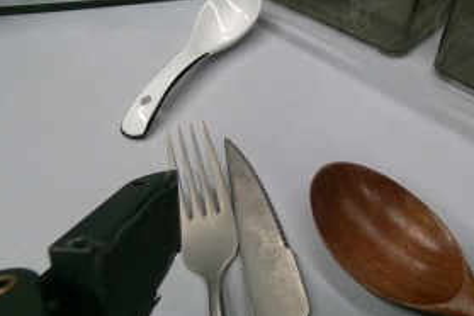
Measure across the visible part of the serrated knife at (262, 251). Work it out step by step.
Actual size: about 1.8 cm
Edge pixels: (241, 256), (288, 246)
Apparent size = sqrt((288 - 241)^2 + (256 - 246)^2) = 48 px
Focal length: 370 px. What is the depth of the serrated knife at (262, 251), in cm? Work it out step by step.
Distance = focal length * actual size / apparent size = 370 * 1.8 / 48 = 13.9 cm
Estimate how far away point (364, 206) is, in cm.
14.1
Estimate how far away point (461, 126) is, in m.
0.185
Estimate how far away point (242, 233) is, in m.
0.151
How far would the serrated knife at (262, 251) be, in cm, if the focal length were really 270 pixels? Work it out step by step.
Distance = focal length * actual size / apparent size = 270 * 1.8 / 48 = 10.1 cm
